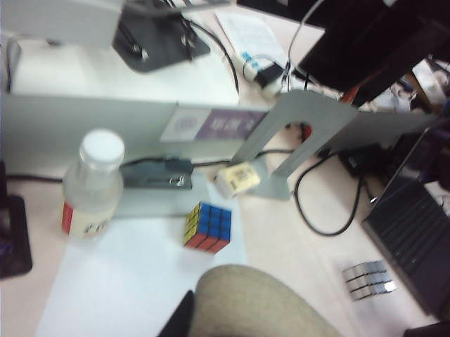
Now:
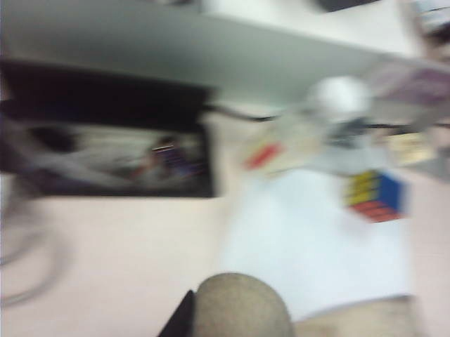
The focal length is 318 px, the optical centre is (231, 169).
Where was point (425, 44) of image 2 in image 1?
[246, 88]
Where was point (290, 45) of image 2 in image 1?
[70, 110]
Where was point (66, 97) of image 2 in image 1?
out of view
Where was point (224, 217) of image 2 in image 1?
[44, 289]
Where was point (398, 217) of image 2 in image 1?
[227, 241]
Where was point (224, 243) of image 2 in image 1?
[45, 316]
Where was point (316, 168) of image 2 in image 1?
[151, 214]
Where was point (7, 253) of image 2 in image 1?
out of view
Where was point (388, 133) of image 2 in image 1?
[219, 168]
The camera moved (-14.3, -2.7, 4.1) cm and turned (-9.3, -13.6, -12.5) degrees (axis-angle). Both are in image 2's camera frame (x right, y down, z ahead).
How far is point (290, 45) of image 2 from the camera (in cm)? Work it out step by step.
Same point in image 1: (70, 110)
Lens distortion: small
Without the rotation = (70, 110) rotated by (9.3, 13.6, 12.5) degrees = (171, 37)
Shift in x = 171 - 290 = -119 px
Pixels from centre = 171 - 231 = -60 px
Depth = (focal length * move right - pixels from centre * move ahead) / shift = (318 * (-14.3) - (-60) * 4.1) / (-119) = (-4547.4 - (-246)) / (-119) = -4301.4 / (-119) = 36.1 cm
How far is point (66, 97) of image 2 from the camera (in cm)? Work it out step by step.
Same point in image 1: out of view, so can't triangulate
Depth ~ 35.6 cm
